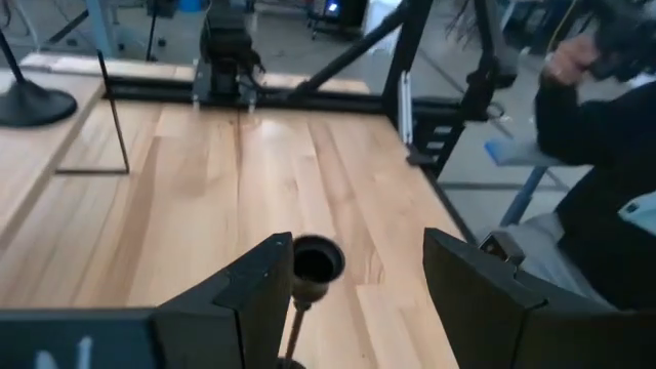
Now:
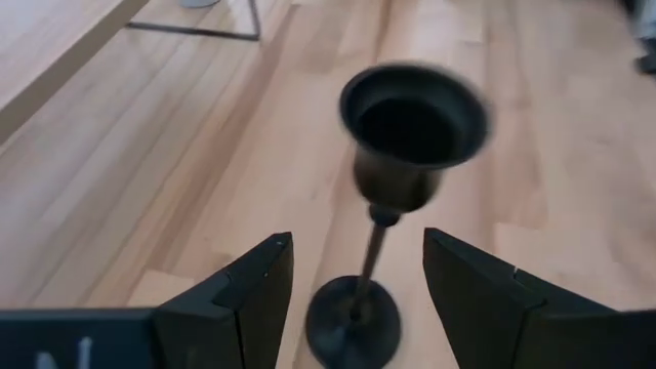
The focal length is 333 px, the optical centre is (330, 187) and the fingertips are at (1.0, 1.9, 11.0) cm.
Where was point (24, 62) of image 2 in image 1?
out of view
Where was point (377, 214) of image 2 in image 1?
[298, 304]
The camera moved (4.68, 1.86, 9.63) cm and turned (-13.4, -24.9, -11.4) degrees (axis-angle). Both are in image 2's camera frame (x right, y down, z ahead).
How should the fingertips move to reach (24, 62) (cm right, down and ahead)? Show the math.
Same point in image 1: out of view, so can't triangulate
Depth: about 17.7 cm
Right of the camera: about -16.5 cm
Down from the camera: about -6.7 cm
Offset = (right, down, depth) - fingertips = (-16.5, -6.7, 17.7) - (1.0, 1.9, 11.0) = (-17.5, -8.6, 6.7) cm
Would the fingertips close on that exact spot? no
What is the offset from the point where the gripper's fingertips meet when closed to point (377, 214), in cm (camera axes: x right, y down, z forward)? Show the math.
Same point in image 1: (298, 304)
Lens distortion: small
Without the rotation = (298, 304) rotated by (13.4, 24.9, 11.4) degrees = (430, 230)
Shift in x = 430 - 377 = 53 px
Pixels from centre = 430 - 330 = 100 px
Depth = (focal length * move right - pixels from centre * move ahead) / shift = (333 * 4.68 - 100 * 9.63) / 53 = (1558.44 - 963) / 53 = 595.44 / 53 = 11.2 cm
Right of the camera = (x - centre x) * depth / focal length = (377 - 330) * 11.2 / 333 = 1.6 cm
Down from the camera = (y - centre y) * depth / focal length = (214 - 187) * 11.2 / 333 = 0.9 cm
Offset = (right, down, depth) - fingertips = (1.6, 0.9, 11.2) - (1.0, 1.9, 11.0) = (0.6, -1.0, 0.2) cm
Would the fingertips close on that exact spot? maybe
